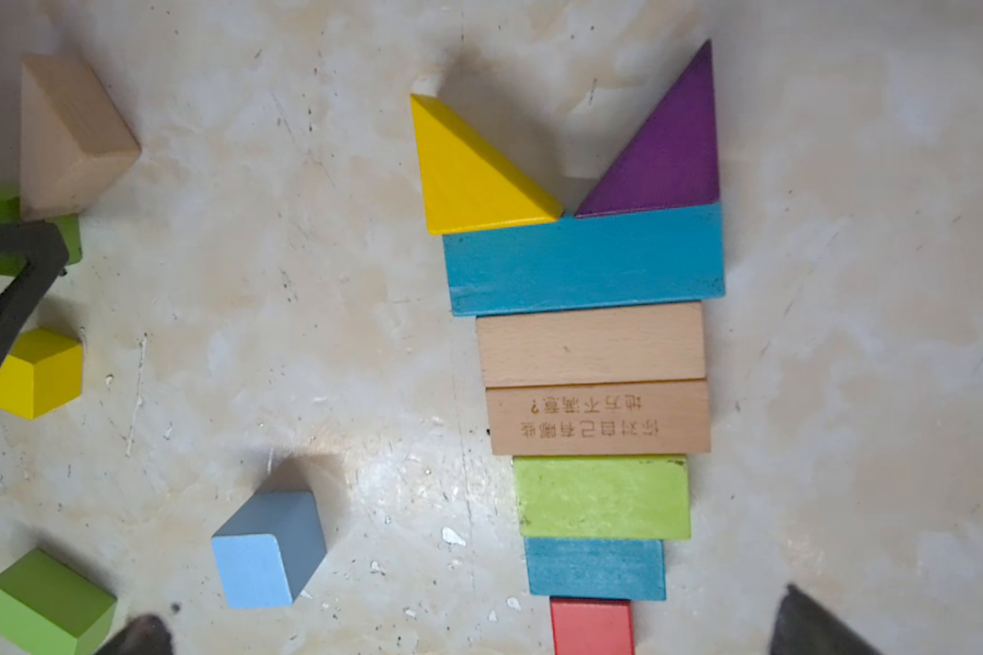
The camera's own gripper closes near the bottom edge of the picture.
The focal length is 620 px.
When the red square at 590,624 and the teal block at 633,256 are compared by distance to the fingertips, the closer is the teal block.
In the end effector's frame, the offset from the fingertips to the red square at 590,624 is 1.6 inches to the right, 4.7 inches down and 3.7 inches forward.
